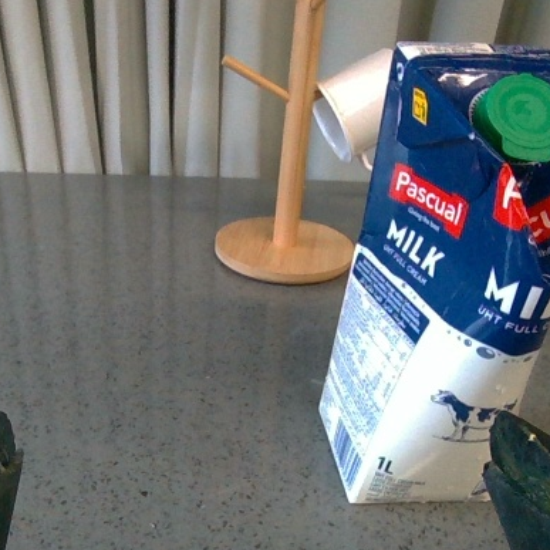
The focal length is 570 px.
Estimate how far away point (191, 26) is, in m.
0.628
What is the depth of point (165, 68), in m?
0.659
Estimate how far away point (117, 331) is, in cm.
41.0
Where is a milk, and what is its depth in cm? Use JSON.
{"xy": [455, 263], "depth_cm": 21.7}
